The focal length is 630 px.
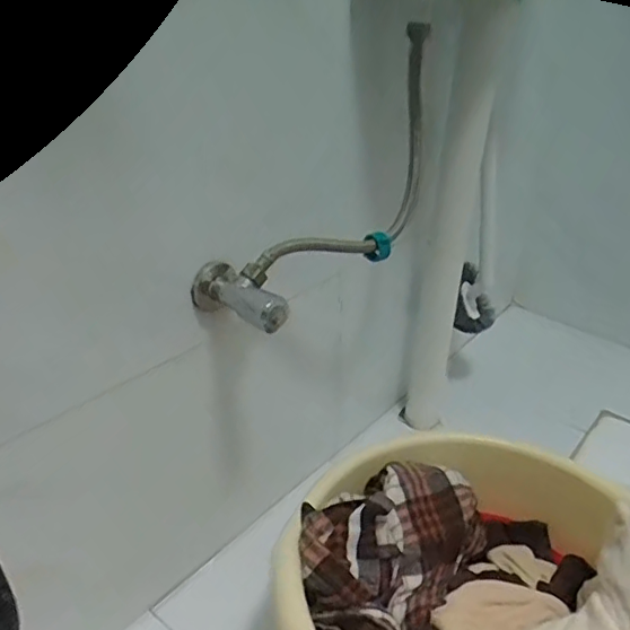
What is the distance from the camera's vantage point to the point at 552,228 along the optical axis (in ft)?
3.908

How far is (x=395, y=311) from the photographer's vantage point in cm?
86.4

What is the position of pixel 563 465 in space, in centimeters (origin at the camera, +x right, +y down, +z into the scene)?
(24.3, 14.7, 61.7)

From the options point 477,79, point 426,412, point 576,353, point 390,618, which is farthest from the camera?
point 576,353

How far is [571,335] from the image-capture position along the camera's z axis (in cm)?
119.6

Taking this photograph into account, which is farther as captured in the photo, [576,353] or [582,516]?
[576,353]

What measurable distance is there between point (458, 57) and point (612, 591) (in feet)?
1.812

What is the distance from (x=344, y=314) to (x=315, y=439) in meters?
0.171

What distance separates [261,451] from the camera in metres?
0.743

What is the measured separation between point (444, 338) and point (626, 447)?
0.345 meters

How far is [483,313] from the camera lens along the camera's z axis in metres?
0.994

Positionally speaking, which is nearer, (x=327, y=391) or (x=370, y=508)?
(x=370, y=508)

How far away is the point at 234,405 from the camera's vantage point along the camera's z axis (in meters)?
0.678

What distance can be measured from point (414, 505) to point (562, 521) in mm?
172

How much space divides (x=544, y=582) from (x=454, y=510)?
0.109 m

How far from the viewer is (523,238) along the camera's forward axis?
1.293m

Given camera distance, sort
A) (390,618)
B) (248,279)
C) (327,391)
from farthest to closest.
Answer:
(327,391) > (248,279) > (390,618)

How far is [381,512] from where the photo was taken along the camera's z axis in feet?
1.761

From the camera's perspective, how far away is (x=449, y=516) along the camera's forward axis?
0.573 meters

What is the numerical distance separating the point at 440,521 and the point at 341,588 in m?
0.112

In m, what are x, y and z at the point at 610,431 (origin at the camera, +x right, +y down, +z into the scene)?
(0.462, 0.183, 0.990)

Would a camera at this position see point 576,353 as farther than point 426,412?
Yes

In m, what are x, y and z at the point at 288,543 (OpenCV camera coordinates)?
(-0.023, 0.194, 0.537)
